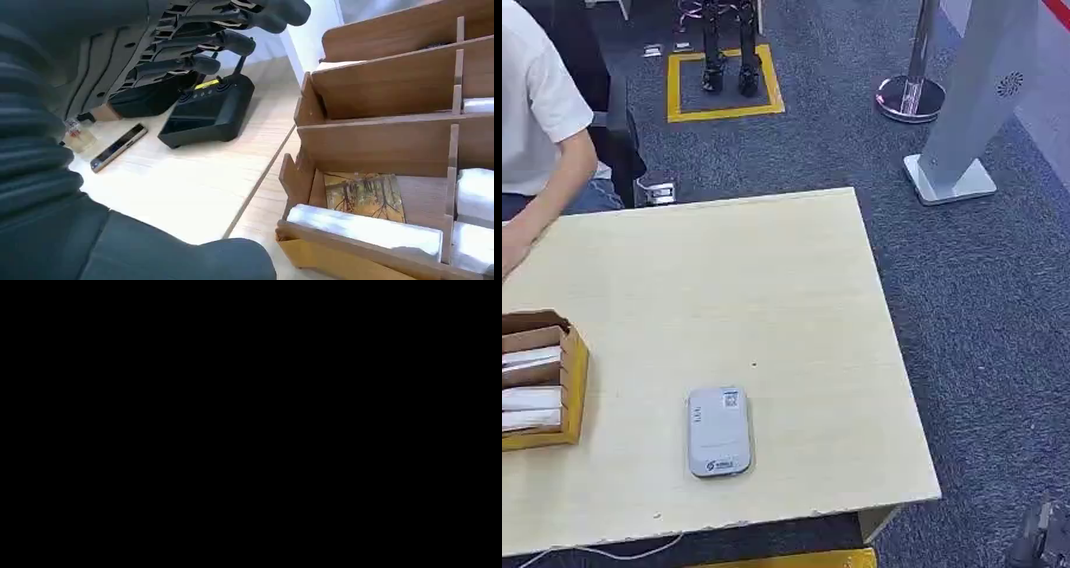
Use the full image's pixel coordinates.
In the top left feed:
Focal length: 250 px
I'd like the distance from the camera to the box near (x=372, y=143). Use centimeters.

That's 17.1 cm.

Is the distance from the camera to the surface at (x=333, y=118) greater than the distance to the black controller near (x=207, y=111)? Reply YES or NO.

NO

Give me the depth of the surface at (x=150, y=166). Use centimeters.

The surface at (x=150, y=166) sits about 47.8 cm away.

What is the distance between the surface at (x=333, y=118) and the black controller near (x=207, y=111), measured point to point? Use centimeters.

Straight line: 26.1 cm.

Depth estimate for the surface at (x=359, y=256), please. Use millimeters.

147 mm or so.

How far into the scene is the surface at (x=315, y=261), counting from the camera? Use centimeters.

18.4 cm from the camera.

